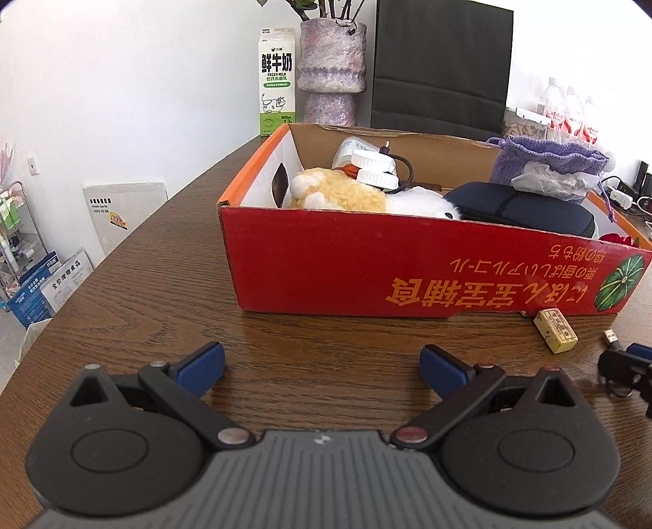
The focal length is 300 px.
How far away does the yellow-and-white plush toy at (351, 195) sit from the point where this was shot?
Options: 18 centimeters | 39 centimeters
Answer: 18 centimeters
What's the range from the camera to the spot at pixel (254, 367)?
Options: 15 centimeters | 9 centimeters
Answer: 15 centimeters
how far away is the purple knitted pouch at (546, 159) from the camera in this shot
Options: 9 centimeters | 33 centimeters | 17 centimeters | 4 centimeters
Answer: 17 centimeters
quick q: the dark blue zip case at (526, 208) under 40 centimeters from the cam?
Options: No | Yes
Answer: Yes
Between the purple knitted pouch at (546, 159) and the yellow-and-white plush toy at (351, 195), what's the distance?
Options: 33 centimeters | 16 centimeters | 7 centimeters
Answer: 16 centimeters
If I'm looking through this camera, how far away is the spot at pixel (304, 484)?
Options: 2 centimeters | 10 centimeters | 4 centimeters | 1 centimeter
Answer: 4 centimeters
